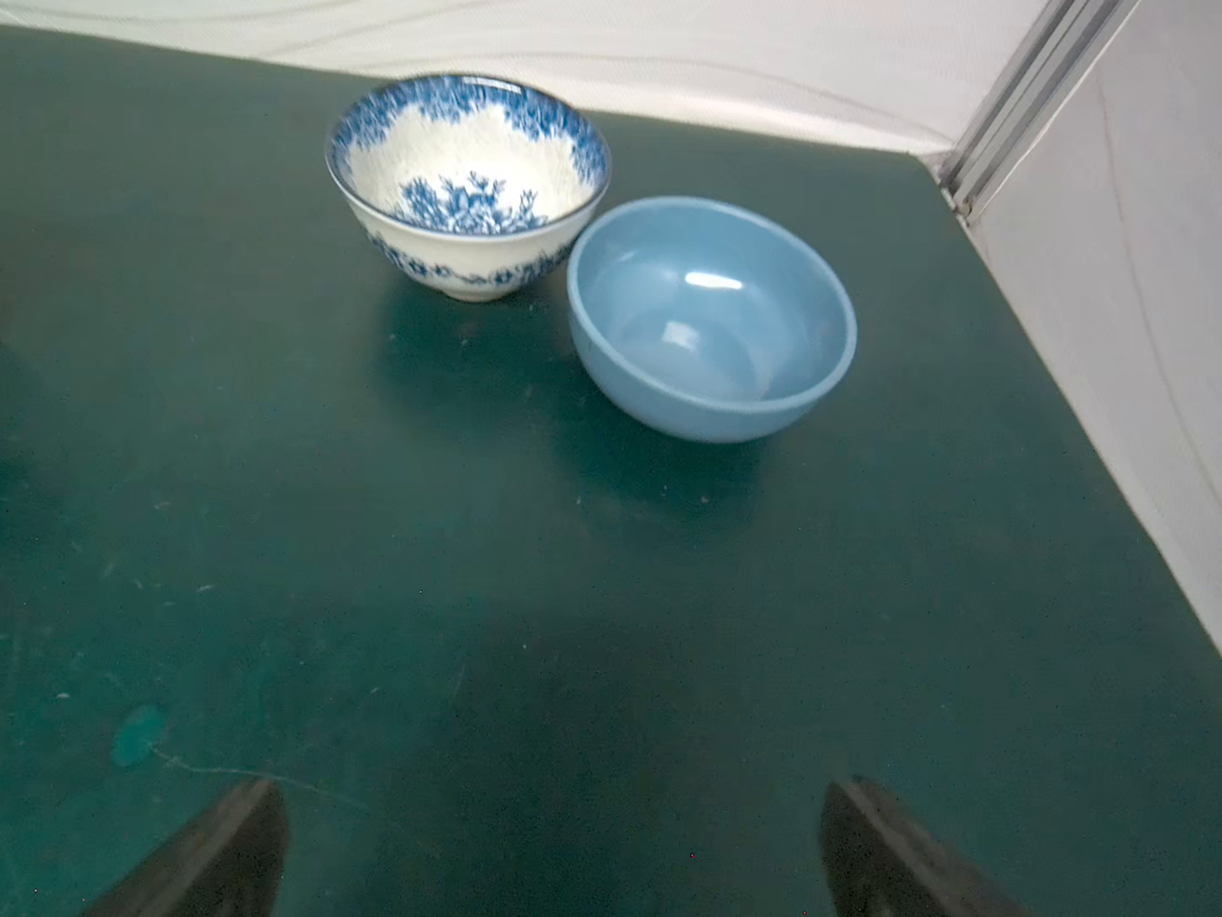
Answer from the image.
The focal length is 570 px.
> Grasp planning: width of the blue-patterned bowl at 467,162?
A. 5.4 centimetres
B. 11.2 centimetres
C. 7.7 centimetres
B. 11.2 centimetres
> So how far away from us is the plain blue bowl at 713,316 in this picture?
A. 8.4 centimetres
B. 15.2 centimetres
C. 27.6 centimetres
C. 27.6 centimetres
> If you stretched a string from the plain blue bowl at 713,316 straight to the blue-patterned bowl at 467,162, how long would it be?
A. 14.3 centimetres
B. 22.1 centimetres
A. 14.3 centimetres
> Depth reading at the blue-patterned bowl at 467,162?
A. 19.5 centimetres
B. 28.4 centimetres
B. 28.4 centimetres
